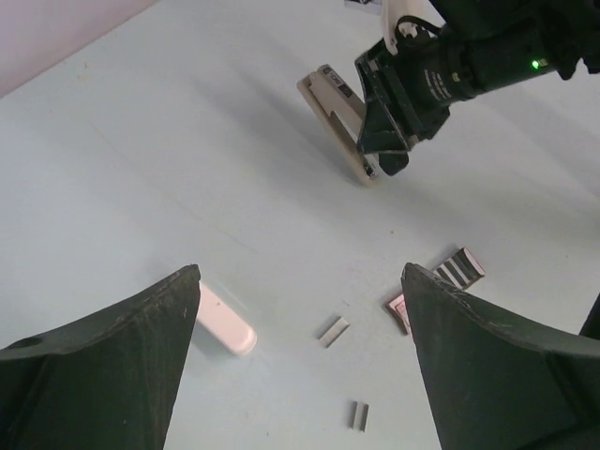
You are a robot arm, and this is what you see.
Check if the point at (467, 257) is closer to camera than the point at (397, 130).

no

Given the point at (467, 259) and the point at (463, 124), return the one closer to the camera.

the point at (467, 259)

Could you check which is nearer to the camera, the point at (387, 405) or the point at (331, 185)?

the point at (387, 405)

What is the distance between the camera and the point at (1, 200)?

around 39.1 cm

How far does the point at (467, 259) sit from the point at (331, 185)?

around 18.5 cm

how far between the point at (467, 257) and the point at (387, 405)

around 19.2 cm

